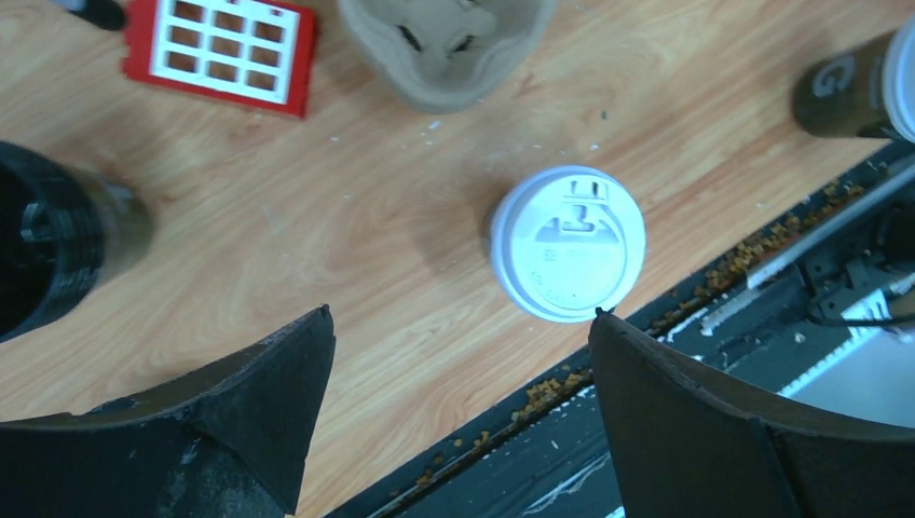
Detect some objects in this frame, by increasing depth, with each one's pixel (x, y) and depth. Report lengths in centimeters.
- black cylindrical container: [65, 232], 19.4 cm
- cup with white lid: [567, 243], 25.5 cm
- cup with white lid: [868, 90], 32.1 cm

